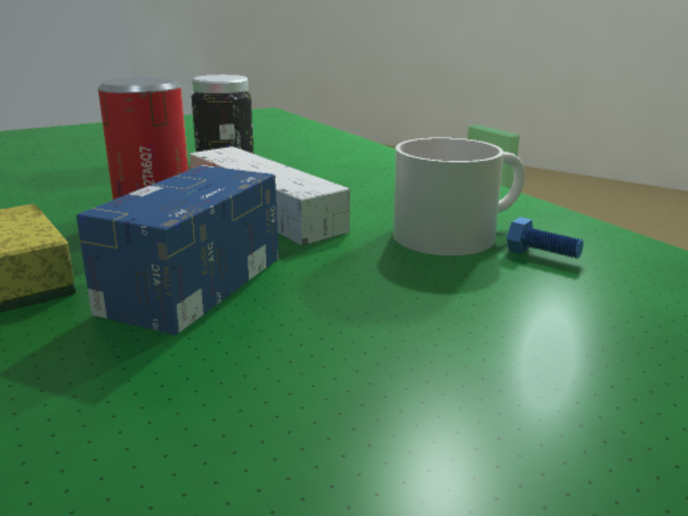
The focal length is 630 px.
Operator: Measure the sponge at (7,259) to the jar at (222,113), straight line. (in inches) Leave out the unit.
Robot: 13.6
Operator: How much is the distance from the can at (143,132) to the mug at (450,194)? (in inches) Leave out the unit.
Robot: 9.9
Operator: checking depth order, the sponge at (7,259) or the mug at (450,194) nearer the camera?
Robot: sponge
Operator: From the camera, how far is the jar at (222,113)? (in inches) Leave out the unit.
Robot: 27.3
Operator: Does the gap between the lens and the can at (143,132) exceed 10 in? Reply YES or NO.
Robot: YES.
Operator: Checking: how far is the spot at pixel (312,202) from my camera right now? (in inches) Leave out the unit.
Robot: 19.8
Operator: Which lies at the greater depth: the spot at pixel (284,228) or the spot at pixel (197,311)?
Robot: spot at pixel (284,228)
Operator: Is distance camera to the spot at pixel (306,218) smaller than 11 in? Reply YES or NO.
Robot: NO.
